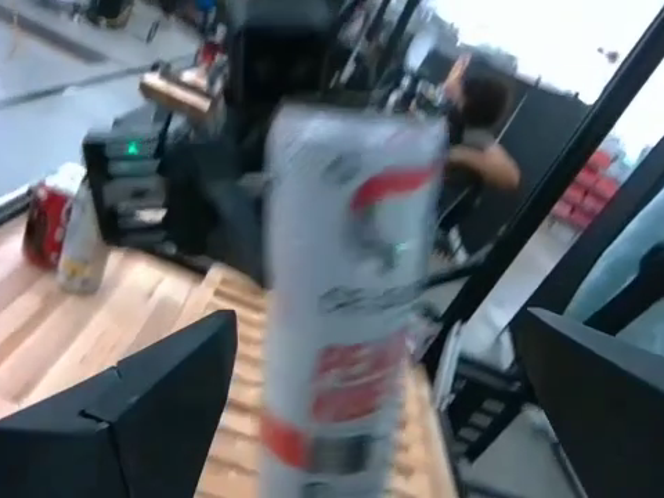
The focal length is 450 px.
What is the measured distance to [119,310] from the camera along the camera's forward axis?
622 millimetres

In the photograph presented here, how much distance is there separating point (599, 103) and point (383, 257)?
662 mm

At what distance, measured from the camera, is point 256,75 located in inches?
8.81

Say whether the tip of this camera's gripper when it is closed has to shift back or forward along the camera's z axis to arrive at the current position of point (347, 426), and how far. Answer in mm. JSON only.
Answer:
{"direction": "forward", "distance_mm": 41}

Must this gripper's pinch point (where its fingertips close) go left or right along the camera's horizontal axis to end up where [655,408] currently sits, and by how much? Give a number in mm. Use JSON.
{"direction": "right", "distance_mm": 36}

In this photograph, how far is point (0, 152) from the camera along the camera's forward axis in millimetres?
2343

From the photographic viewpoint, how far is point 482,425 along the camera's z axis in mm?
905

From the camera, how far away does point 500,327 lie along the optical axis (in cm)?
328.7

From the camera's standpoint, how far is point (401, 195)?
12.4cm

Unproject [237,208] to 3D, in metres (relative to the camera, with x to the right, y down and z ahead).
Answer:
(-0.040, -0.017, 0.192)

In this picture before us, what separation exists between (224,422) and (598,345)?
12.56 inches

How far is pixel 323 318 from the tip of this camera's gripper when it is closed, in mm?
35

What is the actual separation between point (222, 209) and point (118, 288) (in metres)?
0.534

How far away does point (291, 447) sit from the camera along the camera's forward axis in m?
0.162

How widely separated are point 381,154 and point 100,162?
15.7 cm

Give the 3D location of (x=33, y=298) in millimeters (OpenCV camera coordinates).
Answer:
(-379, 62, 573)

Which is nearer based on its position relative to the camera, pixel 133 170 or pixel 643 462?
pixel 643 462

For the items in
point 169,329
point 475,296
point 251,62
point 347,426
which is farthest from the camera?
point 475,296

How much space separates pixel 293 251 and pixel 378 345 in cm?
3.9

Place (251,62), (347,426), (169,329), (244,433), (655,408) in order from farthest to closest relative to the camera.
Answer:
(169,329) → (244,433) → (251,62) → (347,426) → (655,408)

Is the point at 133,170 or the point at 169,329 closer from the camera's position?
the point at 133,170

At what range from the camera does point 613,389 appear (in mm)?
74

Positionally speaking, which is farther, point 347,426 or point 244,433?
point 244,433

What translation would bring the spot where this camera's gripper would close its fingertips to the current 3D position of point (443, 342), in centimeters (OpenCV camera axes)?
(19.3, 15.2, 71.3)

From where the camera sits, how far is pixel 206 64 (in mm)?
2086

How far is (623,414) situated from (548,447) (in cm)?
280.7

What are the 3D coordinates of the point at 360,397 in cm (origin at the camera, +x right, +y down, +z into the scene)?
(0.9, 4.8, 14.5)
